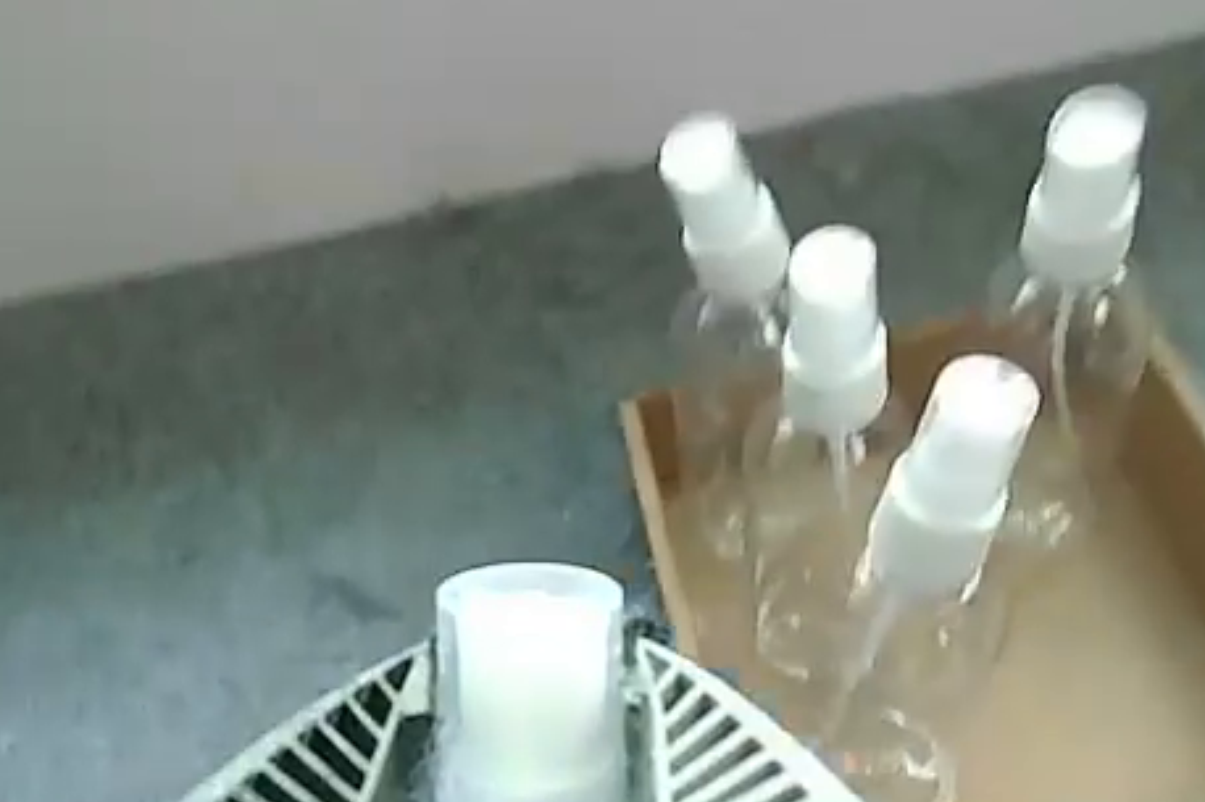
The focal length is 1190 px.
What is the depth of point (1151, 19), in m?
0.463
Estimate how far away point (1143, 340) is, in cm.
30.5
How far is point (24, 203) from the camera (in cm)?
49.1
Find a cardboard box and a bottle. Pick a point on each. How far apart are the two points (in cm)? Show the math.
Cardboard box: pixel (1151, 724), depth ≈ 31.9 cm
Bottle: pixel (1069, 301), depth ≈ 28.6 cm
Offset in the image plane ≈ 11.4 cm
Depth offset = 31.9 - 28.6 = 3.3 cm
Straight-line distance = √(offset in the image plane² + depth offset²) = √(11.4² + 3.3²) = 11.9 cm
